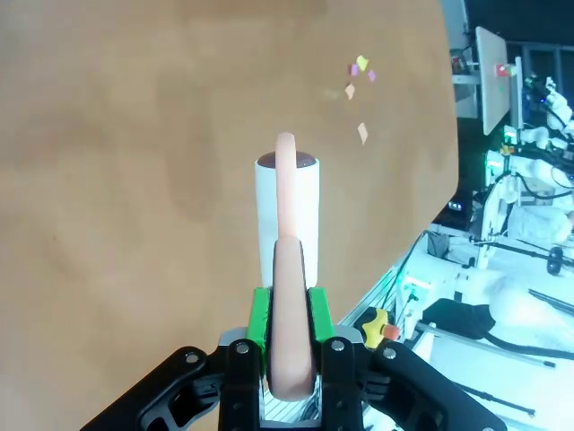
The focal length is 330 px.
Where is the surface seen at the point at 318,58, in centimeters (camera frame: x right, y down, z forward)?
(4.4, -22.1, 40.5)

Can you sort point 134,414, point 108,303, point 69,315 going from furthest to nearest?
1. point 108,303
2. point 69,315
3. point 134,414

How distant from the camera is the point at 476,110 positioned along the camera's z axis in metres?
2.076

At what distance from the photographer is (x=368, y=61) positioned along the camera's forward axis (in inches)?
19.15

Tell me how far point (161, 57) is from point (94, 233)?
0.556 ft

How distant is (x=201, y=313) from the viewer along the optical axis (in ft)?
1.124

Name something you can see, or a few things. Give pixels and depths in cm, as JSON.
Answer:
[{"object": "scraps", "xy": [351, 92], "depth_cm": 46.8}, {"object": "lint roller", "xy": [288, 203], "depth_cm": 16.3}]

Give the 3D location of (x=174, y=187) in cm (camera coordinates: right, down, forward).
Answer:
(-10.7, -3.2, 29.7)

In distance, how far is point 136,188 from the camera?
271 millimetres

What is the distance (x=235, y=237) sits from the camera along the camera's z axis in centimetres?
36.0

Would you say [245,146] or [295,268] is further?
[245,146]

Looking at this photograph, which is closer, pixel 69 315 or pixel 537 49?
pixel 69 315

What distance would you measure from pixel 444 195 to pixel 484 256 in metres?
1.348

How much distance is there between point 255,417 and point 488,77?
193.0 cm

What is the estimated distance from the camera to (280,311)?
0.126 meters

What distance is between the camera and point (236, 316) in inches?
14.95

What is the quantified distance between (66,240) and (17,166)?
2.99 inches

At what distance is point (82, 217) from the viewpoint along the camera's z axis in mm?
238
